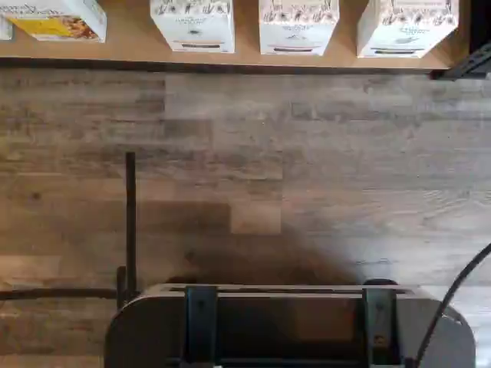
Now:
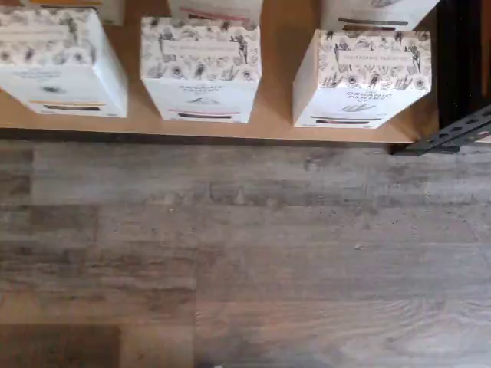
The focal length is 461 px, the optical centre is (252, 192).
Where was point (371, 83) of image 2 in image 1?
[416, 21]
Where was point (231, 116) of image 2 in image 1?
[312, 50]
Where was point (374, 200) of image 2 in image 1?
[418, 116]
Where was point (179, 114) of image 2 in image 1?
[274, 49]
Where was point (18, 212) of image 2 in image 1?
[157, 124]
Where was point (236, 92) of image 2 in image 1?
[320, 30]
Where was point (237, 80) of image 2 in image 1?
[323, 21]
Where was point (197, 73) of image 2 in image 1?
[296, 17]
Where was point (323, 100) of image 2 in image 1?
[381, 35]
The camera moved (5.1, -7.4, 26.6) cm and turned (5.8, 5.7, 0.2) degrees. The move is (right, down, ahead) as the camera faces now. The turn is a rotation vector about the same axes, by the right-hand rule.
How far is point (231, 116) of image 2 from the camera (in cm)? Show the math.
In image 1: (312, 50)
Lens distortion: small
Corrected for the turn = (312, 50) rotated by (-5.8, -5.7, -0.2) degrees = (264, 101)
Parallax in x = 264 − 231 = 33 px
Pixels from centre = 264 − 252 = 12 px
Depth = (focal length × move right − pixels from centre × move ahead) ÷ parallax = (461 × 5.1 − 12 × 26.6) ÷ 33 = (2351.1 − 319.2) ÷ 33 = 2031.9 ÷ 33 = 61.6 cm
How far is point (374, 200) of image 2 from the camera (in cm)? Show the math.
In image 1: (418, 116)
Lens distortion: small
Corrected for the turn = (418, 116) rotated by (-5.8, -5.7, -0.2) degrees = (366, 164)
Parallax in y = 164 − 200 = -36 px
Pixels from centre = 164 − 192 = -28 px
Depth = (focal length × move down − pixels from centre × move ahead) ÷ parallax = (461 × (-7.4) − (-28) × 26.6) ÷ (-36) = (-3411.4 − (-744.8)) ÷ (-36) = -2666.6 ÷ (-36) = 74.1 cm
